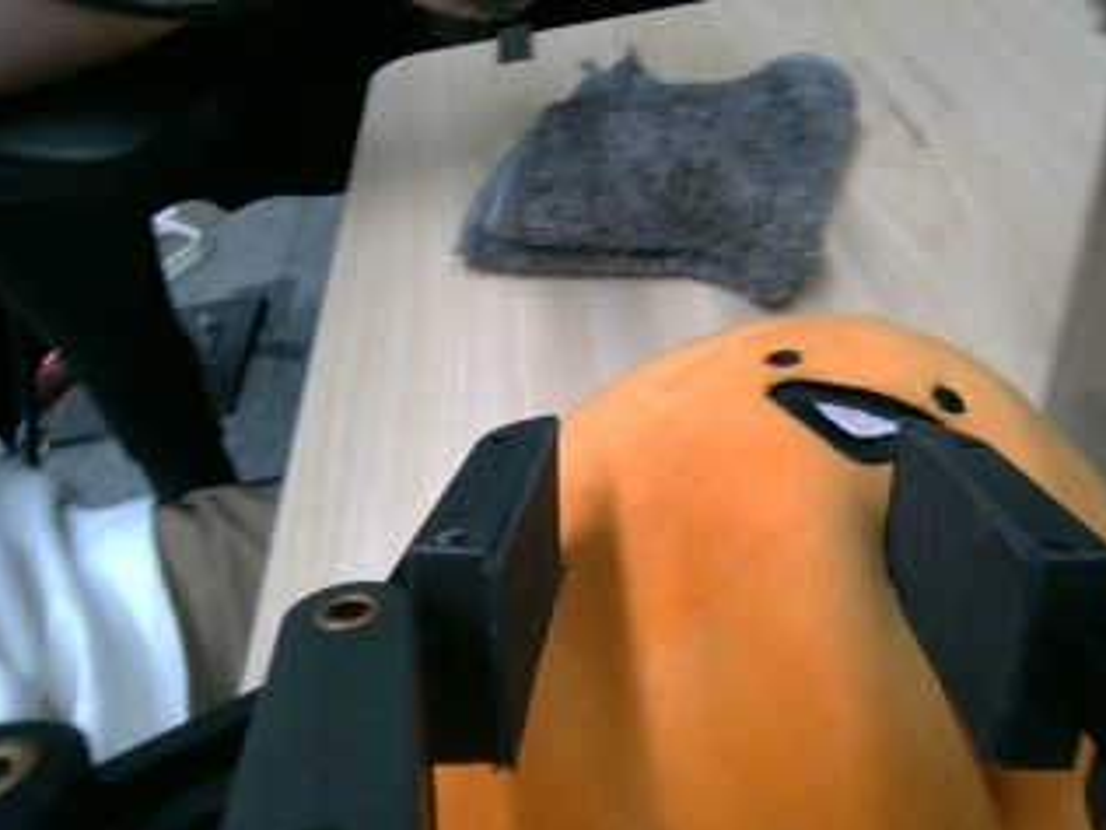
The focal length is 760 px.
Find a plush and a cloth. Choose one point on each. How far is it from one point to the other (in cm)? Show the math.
Plush: pixel (740, 716), depth ≈ 9.2 cm
Cloth: pixel (663, 180), depth ≈ 27.4 cm
Gap in the image plane ≈ 12.2 cm
Depth gap = 27.4 - 9.2 = 18.2 cm
Total distance = √(gap in the image plane² + depth gap²) = √(12.2² + 18.2²) = 21.9 cm
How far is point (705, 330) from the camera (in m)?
0.272
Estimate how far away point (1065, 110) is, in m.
0.340
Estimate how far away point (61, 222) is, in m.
0.347
